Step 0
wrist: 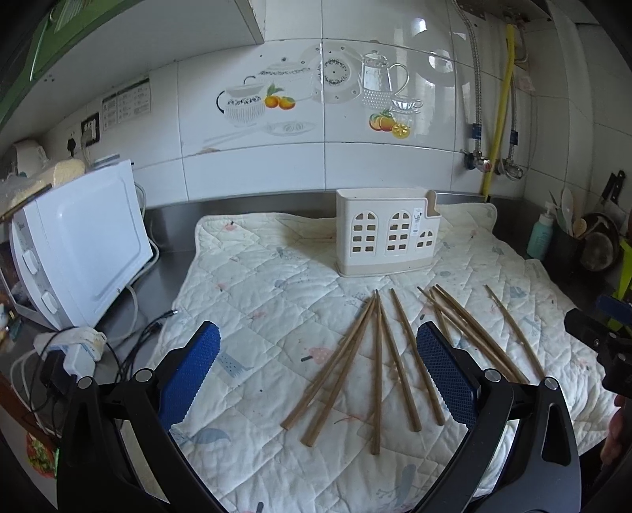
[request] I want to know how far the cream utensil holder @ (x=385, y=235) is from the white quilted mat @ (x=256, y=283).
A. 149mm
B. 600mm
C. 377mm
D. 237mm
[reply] D. 237mm
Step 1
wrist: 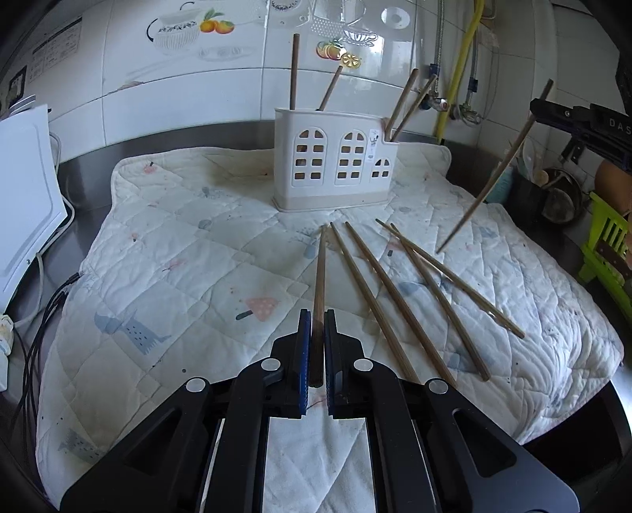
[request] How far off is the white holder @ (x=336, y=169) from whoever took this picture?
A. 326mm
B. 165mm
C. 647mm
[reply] A. 326mm
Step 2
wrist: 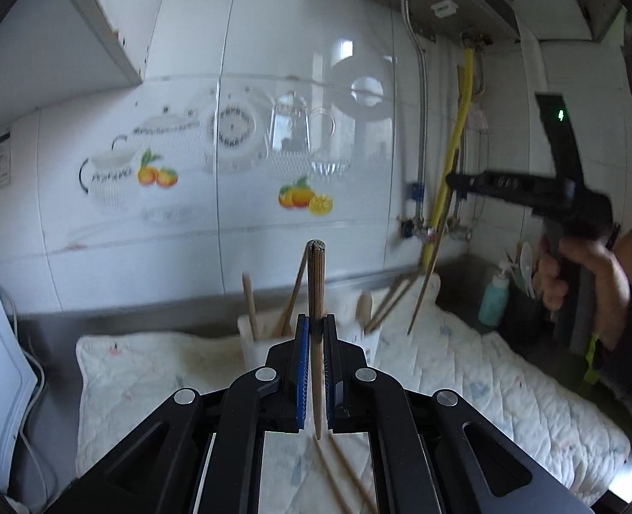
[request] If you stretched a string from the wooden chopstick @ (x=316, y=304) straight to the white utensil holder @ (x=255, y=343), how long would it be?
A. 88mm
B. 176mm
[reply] B. 176mm
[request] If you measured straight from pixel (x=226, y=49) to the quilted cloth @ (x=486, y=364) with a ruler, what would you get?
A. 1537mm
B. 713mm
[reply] B. 713mm
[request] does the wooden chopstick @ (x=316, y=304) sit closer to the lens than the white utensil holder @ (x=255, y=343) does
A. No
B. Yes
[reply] B. Yes
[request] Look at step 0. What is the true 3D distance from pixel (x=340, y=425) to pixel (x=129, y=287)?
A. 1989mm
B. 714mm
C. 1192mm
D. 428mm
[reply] D. 428mm
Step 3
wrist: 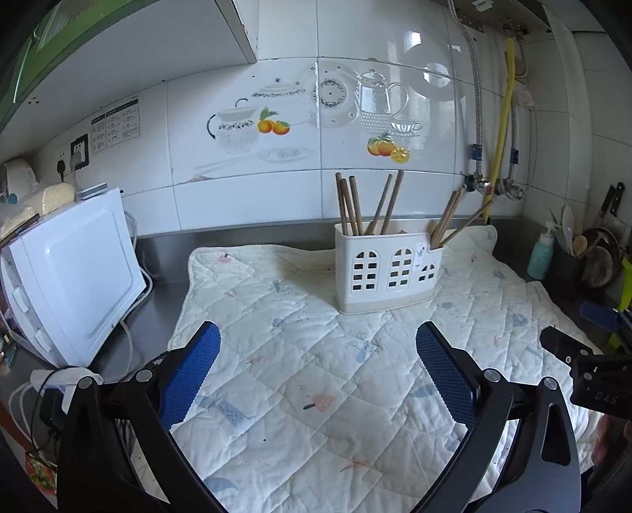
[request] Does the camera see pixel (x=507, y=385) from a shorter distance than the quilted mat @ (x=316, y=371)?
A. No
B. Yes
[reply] B. Yes
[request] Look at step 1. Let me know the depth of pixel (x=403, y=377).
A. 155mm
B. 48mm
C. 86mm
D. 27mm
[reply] A. 155mm
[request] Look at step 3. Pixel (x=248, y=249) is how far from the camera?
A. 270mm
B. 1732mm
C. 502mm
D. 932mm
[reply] C. 502mm
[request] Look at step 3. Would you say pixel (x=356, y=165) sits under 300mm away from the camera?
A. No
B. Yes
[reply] A. No
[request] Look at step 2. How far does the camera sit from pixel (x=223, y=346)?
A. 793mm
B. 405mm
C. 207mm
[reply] B. 405mm
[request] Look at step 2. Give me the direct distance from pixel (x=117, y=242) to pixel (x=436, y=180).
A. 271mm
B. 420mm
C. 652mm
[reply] C. 652mm
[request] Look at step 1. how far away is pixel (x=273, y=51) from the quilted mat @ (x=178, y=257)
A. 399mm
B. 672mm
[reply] A. 399mm
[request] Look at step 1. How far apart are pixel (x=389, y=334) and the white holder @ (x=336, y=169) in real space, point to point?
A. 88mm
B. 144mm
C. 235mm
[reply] C. 235mm
